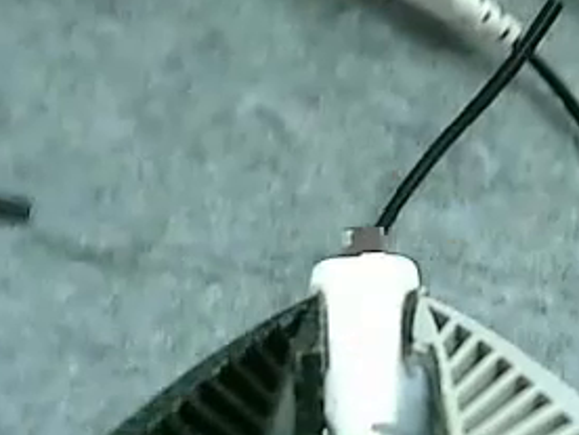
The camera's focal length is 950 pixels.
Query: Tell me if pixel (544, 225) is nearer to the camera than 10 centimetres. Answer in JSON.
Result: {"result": false}
